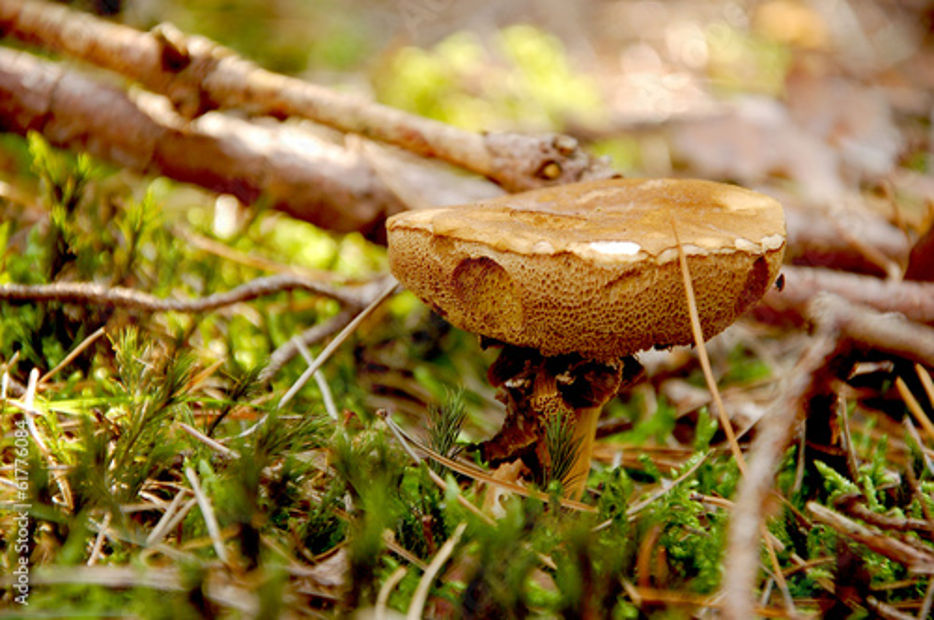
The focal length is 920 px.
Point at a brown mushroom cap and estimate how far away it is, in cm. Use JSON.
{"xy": [593, 262], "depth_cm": 14.9}
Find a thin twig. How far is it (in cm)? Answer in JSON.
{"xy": [339, 342], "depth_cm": 20.8}
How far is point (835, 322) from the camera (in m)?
0.17
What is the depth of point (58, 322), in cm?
21.6
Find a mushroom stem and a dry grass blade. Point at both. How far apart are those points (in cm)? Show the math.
Mushroom stem: pixel (551, 404), depth ~ 17.8 cm
Dry grass blade: pixel (479, 471), depth ~ 18.3 cm
Offset across the image ~ 2.0 cm
Depth offset = 18.3 - 17.8 = 0.5 cm
Total distance = sqrt(offset across the image**2 + depth offset**2) = sqrt(2.0**2 + 0.5**2) = 2.1 cm
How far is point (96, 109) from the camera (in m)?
0.28
